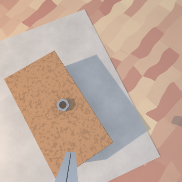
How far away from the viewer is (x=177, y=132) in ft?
0.870

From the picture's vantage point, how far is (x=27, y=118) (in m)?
0.196

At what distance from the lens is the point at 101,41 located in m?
0.307

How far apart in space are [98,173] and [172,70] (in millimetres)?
248

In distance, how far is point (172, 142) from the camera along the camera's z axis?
0.261 meters

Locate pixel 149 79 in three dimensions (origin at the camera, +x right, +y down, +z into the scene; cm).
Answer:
(12.0, -2.5, 28.8)

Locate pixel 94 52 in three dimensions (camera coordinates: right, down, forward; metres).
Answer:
(0.008, -0.082, 0.297)

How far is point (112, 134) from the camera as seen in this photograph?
260mm

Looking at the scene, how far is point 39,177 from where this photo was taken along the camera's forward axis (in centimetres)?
24.1

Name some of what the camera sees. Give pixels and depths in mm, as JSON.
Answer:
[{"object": "nut", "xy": [60, 102], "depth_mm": 196}, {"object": "box", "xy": [53, 123], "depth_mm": 195}]

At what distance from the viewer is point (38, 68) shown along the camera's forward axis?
213 mm

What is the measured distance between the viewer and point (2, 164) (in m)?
0.244
